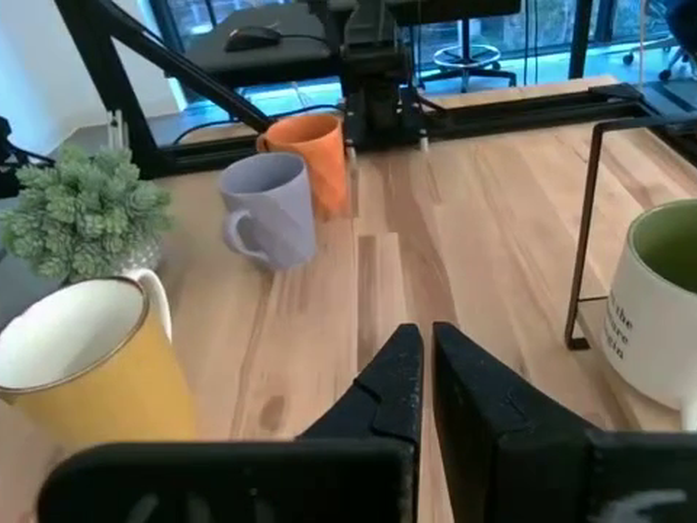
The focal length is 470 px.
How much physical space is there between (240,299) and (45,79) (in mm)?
3482

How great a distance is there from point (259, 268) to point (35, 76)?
344.1 centimetres

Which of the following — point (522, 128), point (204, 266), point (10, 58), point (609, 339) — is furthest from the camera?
point (10, 58)

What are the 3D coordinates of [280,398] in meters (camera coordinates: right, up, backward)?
(-0.052, -0.107, -0.371)

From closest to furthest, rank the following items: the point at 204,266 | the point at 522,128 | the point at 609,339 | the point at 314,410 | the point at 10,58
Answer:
the point at 609,339
the point at 314,410
the point at 204,266
the point at 522,128
the point at 10,58

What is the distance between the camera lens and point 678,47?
9.328 ft

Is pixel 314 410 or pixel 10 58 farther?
pixel 10 58

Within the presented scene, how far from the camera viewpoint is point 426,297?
1.423 feet

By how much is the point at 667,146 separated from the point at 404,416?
67.7 centimetres

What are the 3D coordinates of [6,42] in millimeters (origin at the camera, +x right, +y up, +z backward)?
(-2021, 1296, -2913)

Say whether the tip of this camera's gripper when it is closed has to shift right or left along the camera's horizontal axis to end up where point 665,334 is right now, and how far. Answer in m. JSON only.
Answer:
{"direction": "right", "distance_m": 0.145}

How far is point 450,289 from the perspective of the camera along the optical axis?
435 mm

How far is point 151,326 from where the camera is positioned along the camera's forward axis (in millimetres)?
300

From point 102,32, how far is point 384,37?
1.184ft

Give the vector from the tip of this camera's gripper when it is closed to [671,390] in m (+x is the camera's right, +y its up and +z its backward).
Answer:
(0.157, -0.051, -0.133)

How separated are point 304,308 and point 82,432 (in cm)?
20.8

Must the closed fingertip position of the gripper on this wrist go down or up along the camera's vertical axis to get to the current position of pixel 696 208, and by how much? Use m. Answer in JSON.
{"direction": "up", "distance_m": 0.050}

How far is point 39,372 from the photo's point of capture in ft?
1.001

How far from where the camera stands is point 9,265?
86.28 inches

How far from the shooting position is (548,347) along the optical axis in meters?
0.363

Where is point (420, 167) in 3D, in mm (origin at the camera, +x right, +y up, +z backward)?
(99, 127, -633)

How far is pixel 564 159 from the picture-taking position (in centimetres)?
59.0

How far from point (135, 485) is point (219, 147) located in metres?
0.764

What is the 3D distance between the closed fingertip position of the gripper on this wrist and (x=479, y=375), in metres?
0.032

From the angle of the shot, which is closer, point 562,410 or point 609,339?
point 562,410

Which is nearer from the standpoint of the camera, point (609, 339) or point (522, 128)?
point (609, 339)

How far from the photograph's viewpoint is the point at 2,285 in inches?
81.04
